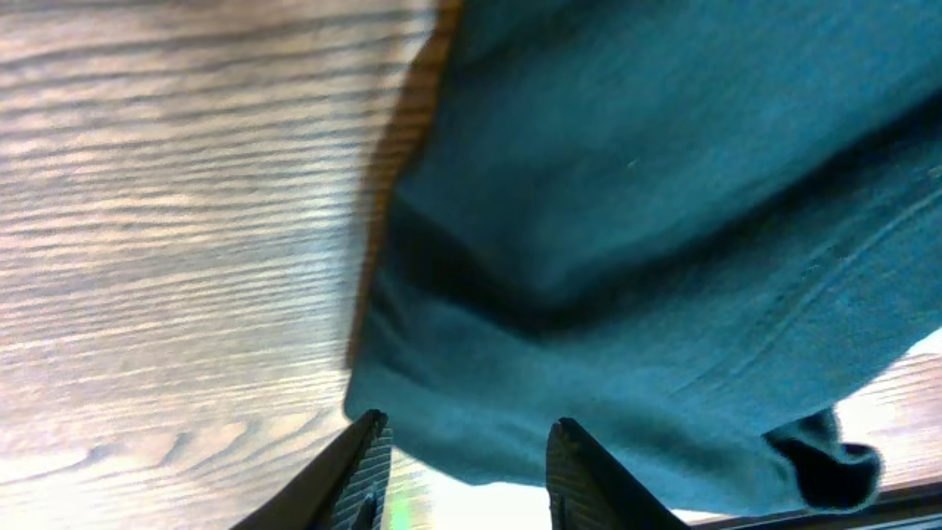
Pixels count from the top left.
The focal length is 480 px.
The distance from the fingertips to the cloth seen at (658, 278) is 104 millimetres.
